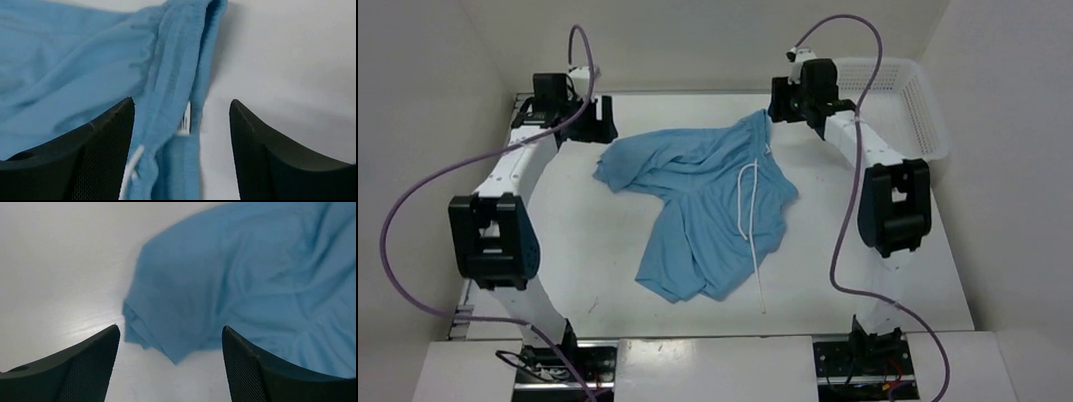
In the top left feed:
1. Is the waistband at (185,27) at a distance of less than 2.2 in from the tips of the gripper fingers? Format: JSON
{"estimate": false}
